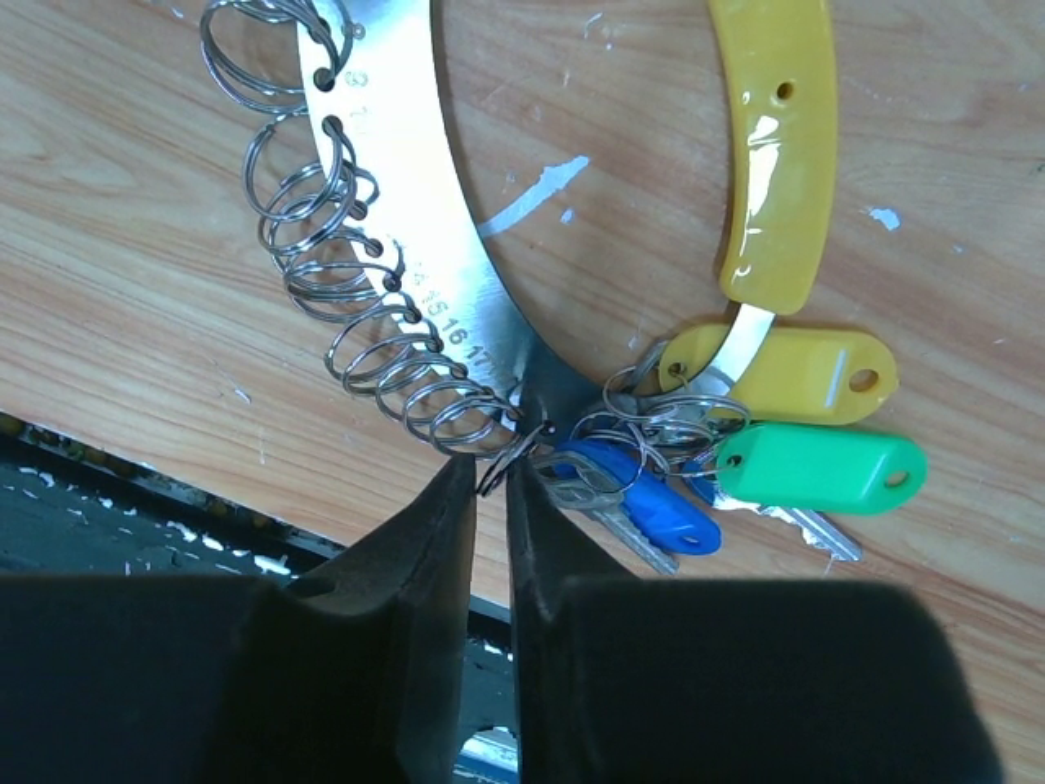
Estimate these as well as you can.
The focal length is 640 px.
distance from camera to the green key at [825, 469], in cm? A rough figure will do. 14 cm
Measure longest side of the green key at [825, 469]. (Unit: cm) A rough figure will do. 5 cm
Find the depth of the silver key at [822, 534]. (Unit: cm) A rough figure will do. 16 cm
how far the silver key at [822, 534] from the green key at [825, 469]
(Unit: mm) 23 mm
